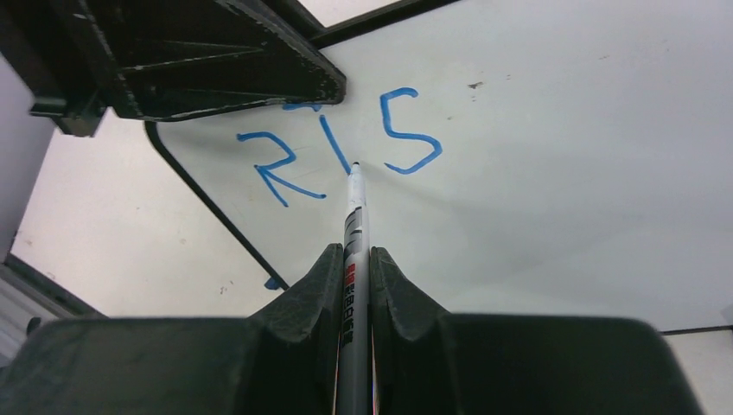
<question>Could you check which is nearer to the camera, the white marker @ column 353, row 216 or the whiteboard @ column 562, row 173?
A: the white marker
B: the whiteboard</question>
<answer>A: the white marker</answer>
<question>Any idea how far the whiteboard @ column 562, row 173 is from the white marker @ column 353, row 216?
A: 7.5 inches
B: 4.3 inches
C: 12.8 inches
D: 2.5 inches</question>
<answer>B: 4.3 inches</answer>
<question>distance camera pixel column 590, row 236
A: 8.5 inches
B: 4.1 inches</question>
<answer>A: 8.5 inches</answer>
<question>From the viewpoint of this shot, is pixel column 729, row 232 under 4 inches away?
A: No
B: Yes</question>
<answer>A: No</answer>
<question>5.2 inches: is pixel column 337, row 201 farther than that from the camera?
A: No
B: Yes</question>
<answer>B: Yes</answer>
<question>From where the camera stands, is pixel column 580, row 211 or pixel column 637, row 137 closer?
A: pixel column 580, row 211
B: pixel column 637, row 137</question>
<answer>B: pixel column 637, row 137</answer>
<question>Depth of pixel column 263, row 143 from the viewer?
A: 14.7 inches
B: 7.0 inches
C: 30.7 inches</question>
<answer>B: 7.0 inches</answer>
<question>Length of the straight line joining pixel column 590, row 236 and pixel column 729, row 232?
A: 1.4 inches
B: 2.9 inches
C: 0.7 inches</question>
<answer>B: 2.9 inches</answer>
